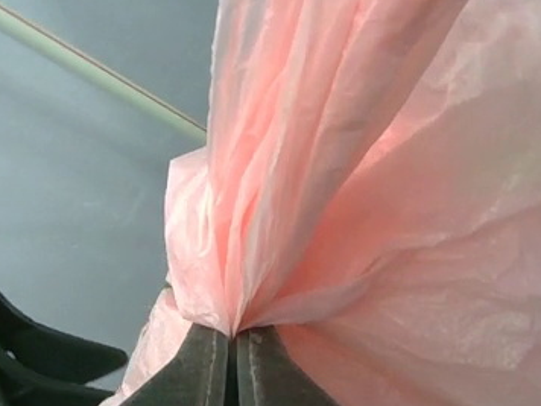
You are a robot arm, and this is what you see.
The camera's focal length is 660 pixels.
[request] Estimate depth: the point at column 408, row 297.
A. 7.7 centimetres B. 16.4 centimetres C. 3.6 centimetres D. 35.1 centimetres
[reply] B
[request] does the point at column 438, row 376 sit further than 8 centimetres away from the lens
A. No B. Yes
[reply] B
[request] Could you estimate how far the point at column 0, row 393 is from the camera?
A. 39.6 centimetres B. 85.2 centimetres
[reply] A
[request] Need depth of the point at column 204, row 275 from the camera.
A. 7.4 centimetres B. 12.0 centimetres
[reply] B
